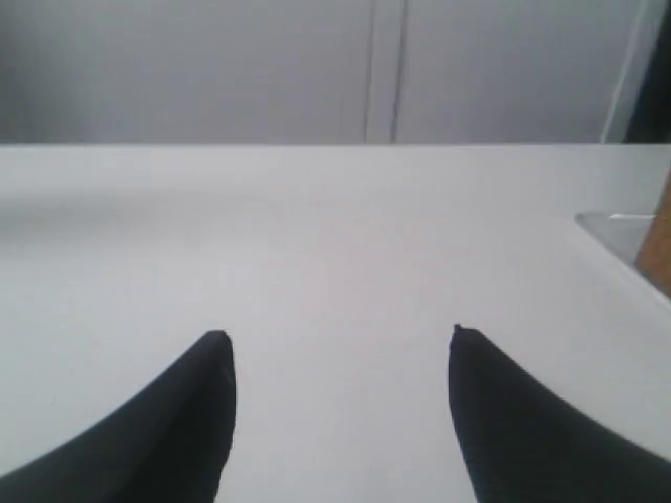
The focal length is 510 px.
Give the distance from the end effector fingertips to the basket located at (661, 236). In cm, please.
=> Approximately 38.7 cm
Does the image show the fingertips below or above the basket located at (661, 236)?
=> Below
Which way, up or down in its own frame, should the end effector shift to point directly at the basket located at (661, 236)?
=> Down
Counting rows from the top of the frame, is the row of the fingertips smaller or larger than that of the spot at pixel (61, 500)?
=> Smaller
